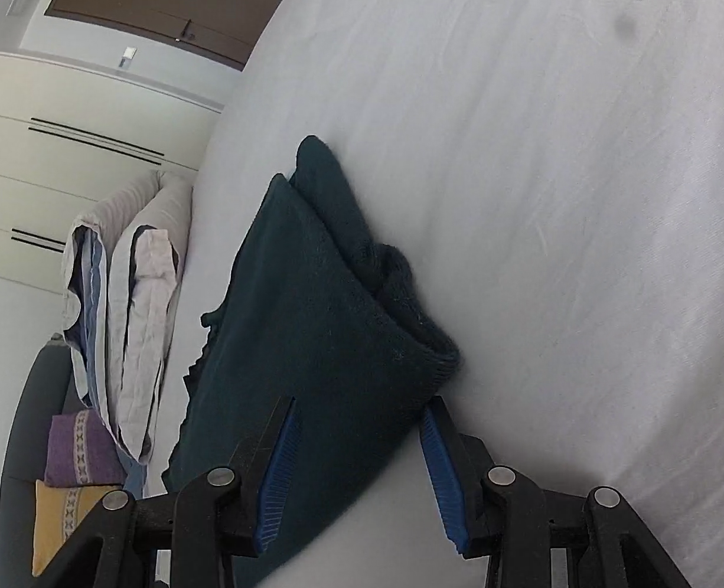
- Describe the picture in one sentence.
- A robot gripper with two black jaws is over a folded dark cloth item on a white fabric surface, with folded bedding, cushions and pale cabinets in the background.
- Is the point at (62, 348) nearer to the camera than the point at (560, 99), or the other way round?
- the point at (560, 99)
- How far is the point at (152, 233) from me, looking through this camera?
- 685 millimetres
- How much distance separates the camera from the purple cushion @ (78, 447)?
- 1113 millimetres
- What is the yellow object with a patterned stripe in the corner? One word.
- Cushion
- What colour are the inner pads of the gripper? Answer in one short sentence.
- The inner pads are blue.
